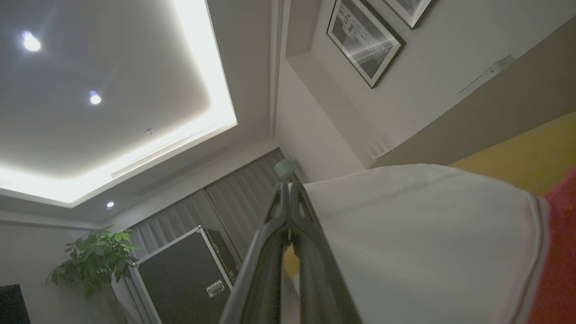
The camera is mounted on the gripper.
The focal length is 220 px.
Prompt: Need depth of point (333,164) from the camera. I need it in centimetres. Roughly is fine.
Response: It's about 222 cm away.

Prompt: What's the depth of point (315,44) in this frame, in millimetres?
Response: Estimated at 1944 mm.

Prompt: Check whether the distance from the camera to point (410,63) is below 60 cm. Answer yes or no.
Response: No.

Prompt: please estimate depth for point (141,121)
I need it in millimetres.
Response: Roughly 2209 mm from the viewpoint.

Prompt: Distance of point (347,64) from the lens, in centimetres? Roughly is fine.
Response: Looks like 173 cm.

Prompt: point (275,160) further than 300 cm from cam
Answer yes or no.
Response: Yes.

